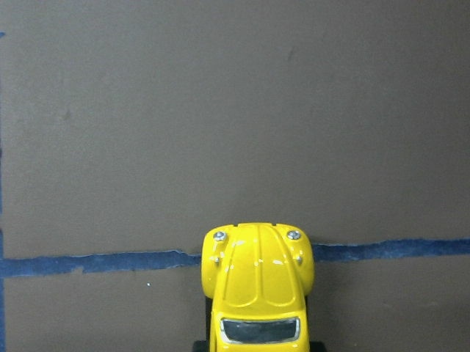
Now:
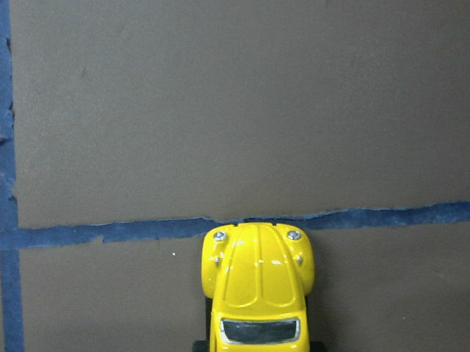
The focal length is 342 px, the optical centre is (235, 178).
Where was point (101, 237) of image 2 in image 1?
[81, 267]
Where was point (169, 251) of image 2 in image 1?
[144, 282]
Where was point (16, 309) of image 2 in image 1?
[0, 334]
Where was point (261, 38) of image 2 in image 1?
[232, 87]
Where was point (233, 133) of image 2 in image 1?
[205, 173]
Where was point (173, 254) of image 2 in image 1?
[148, 284]
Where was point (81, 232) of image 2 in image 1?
[63, 263]
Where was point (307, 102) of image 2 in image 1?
[272, 146]
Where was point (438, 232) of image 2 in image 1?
[387, 266]
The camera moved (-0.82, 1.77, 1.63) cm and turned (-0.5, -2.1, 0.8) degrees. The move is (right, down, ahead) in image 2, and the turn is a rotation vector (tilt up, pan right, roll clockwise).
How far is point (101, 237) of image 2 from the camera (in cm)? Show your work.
In image 1: (81, 267)
Lens distortion: small
With the camera's turn undone = (81, 267) rotated by (0.5, 2.1, -0.8) degrees = (97, 264)
Disparity in y = 264 - 237 = 27 px
Pixels from centre = 264 - 178 = 86 px
Depth = (focal length * move down - pixels from centre * move ahead) / disparity = (342 * 1.77 - 86 * 1.63) / 27 = (605.34 - 140.18) / 27 = 465.16 / 27 = 17.2 cm
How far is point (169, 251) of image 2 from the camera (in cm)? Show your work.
In image 1: (144, 282)
Lens distortion: small
With the camera's turn undone = (144, 282) rotated by (0.5, 2.1, -0.8) degrees = (159, 279)
Disparity in y = 279 - 251 = 28 px
Pixels from centre = 279 - 178 = 101 px
Depth = (focal length * move down - pixels from centre * move ahead) / disparity = (342 * 1.77 - 101 * 1.63) / 28 = (605.34 - 164.63) / 28 = 440.71 / 28 = 15.7 cm
